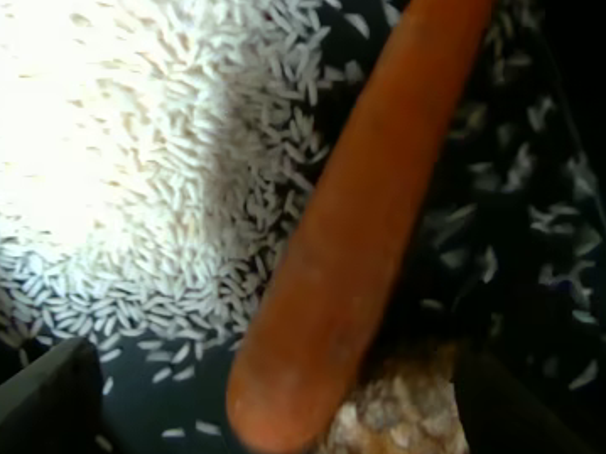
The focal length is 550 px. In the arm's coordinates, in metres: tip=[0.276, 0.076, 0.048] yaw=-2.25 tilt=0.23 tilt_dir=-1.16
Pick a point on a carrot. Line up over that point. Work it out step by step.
Carrot: pixel (314, 326)
Where the gripper would land: (254, 244)
Offset right in the picture ≈ 0.012 m
Offset up in the picture ≈ -0.011 m
Picture right, in the arm's axes = (cos(yaw), sin(yaw)) = (cos(-2.25), sin(-2.25)) = (-0.628, -0.778)
Picture up, in the arm's axes = (-sin(yaw), cos(yaw)) = (0.778, -0.628)
Move = offset right × picture right + offset up × picture up = 0.012 × (-0.628, -0.778) + (-0.011) × (0.778, -0.628) = (-0.016, -0.002) m
Target = tip + move = (0.276, 0.076) + (-0.016, -0.002) = (0.260, 0.074) m
Length of the move = √((-0.016)² + (-0.002)²) = 0.016 m
Already lined up (within 0.02 m)? 0.016 < 0.02, so yes
